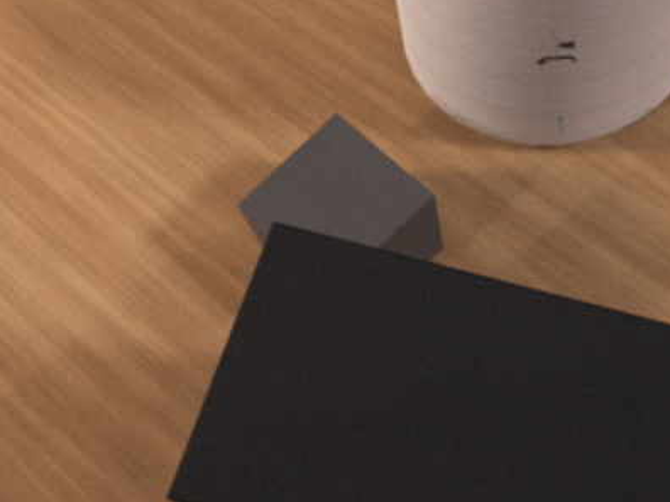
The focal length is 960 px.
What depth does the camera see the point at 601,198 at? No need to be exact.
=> About 23 centimetres
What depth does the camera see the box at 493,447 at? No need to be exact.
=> About 12 centimetres
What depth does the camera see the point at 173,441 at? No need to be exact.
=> About 23 centimetres
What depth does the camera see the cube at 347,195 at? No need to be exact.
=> About 21 centimetres
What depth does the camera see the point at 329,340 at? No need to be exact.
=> About 13 centimetres
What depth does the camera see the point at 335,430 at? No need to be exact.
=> About 13 centimetres
